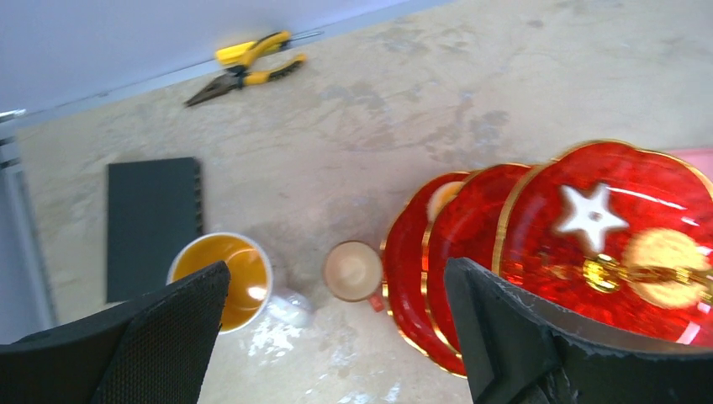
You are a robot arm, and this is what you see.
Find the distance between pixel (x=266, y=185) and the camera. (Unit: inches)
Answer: 17.7 in
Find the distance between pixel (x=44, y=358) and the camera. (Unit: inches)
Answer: 2.4 in
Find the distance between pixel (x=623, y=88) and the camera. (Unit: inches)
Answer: 20.0 in
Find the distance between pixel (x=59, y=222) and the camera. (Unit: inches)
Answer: 16.7 in
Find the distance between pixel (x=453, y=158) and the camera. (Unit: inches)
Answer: 18.6 in
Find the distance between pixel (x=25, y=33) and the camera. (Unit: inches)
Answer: 14.3 in
